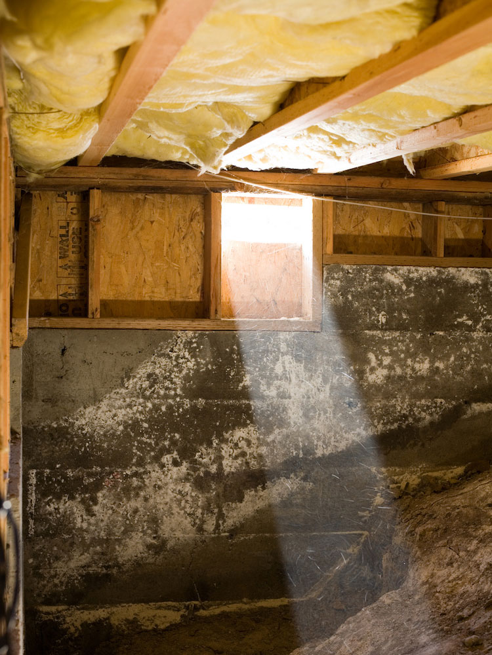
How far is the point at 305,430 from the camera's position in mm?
3338

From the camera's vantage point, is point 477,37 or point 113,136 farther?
point 113,136

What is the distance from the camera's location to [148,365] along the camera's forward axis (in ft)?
10.3

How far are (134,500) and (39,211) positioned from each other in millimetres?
1686

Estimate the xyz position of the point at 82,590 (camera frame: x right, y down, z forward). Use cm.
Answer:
(-89, 143, 308)

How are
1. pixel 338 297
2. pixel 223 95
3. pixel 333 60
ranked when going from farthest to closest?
pixel 338 297, pixel 223 95, pixel 333 60

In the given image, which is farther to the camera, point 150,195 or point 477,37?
point 150,195

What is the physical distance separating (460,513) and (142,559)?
5.92ft

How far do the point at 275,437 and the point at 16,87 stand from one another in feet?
7.39

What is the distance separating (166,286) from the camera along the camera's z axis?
3.31 m

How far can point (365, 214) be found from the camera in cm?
353

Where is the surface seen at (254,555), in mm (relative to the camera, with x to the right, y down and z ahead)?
(51, 1317, 3270)

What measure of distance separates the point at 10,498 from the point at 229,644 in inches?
64.7

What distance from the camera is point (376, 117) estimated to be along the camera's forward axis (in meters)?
2.19

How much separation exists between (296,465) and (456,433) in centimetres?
105

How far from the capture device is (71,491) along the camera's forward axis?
3062 millimetres

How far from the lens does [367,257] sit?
133 inches

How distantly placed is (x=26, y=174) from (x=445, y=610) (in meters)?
3.01

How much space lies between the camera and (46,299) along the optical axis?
3.17m

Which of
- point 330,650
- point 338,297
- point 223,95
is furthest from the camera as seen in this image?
point 338,297

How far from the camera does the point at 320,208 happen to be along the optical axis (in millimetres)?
3346

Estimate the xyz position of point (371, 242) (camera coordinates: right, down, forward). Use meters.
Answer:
(0.79, -0.53, 3.55)
